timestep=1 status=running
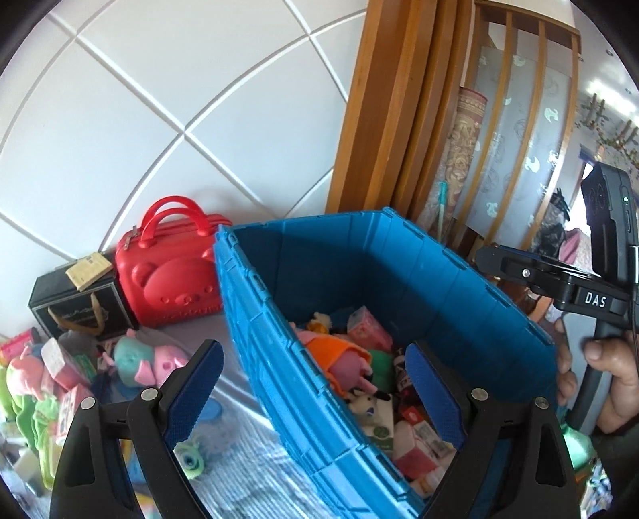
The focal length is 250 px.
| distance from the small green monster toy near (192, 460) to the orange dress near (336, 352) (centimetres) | 31.4 |
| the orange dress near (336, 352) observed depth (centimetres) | 33.5 |
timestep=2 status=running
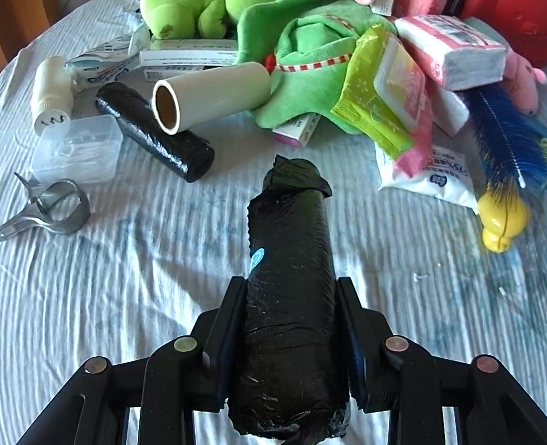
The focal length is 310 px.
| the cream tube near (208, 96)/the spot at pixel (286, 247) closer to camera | spot at pixel (286, 247) |
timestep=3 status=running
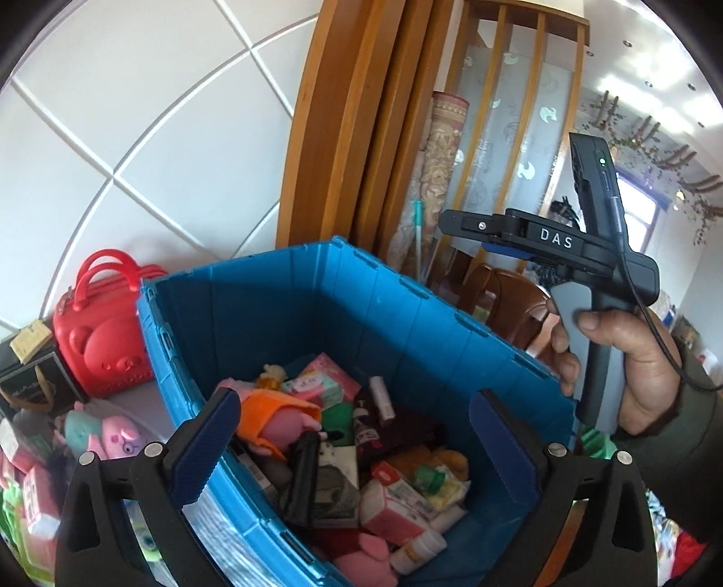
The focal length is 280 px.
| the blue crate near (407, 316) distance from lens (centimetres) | 48.5 |
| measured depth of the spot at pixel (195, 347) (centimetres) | 43.7 |
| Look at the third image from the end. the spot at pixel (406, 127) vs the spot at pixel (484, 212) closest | spot at pixel (406, 127) |
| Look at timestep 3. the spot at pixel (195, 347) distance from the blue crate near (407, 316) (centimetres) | 38.5 |
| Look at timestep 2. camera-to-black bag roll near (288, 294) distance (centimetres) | 10.1 |
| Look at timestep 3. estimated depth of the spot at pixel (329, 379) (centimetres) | 48.5 |
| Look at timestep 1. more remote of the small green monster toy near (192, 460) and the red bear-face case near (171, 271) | red bear-face case |
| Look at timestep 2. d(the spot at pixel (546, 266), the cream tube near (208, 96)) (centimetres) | 39.0 |
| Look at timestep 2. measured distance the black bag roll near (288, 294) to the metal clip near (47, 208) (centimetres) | 24.5 |
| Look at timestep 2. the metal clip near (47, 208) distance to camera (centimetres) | 22.3 |
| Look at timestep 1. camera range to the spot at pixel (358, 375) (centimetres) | 35.5 |
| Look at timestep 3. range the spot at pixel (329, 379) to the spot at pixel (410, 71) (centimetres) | 87.2 |
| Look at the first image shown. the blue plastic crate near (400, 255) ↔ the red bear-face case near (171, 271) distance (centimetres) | 50.1 |
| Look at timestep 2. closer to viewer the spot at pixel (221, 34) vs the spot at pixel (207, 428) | spot at pixel (207, 428) |
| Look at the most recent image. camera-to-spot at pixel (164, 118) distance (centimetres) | 37.6 |
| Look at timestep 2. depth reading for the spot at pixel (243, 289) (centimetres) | 10.9 |
